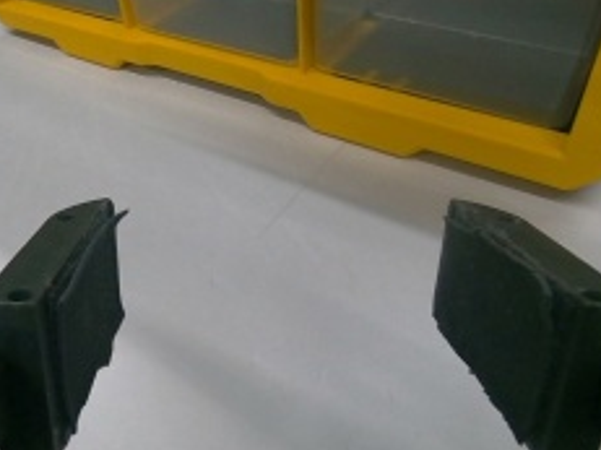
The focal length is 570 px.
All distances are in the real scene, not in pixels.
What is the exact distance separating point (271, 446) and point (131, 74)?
0.250 metres

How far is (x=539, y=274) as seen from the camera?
0.083 m

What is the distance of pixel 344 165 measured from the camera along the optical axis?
10.55 inches

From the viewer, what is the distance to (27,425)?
0.234 ft

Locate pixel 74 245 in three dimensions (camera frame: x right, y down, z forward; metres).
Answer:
(-0.034, 0.003, 0.082)

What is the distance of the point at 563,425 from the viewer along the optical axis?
81mm

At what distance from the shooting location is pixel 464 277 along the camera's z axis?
0.099m

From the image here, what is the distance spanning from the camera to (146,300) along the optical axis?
212 mm

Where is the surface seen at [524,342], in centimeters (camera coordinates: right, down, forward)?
(3.2, 1.7, 8.5)

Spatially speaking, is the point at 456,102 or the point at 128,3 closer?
the point at 456,102

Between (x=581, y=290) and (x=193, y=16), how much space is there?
0.877 feet

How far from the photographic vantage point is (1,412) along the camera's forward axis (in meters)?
0.070

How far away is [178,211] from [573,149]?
0.520ft

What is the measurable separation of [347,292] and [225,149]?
0.349 feet

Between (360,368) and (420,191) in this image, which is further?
(420,191)

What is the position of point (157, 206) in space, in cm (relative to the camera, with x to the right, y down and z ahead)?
(-6.5, -0.8, 25.0)

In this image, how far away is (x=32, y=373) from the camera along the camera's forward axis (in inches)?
2.72

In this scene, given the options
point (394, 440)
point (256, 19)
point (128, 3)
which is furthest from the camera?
point (128, 3)

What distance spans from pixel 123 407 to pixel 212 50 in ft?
0.649

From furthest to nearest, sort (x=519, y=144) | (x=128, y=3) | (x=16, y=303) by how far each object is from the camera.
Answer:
(x=128, y=3) → (x=519, y=144) → (x=16, y=303)

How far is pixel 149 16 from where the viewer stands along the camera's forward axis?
1.036 ft

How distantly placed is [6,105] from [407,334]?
265 mm

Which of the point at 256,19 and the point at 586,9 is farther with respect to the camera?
the point at 256,19
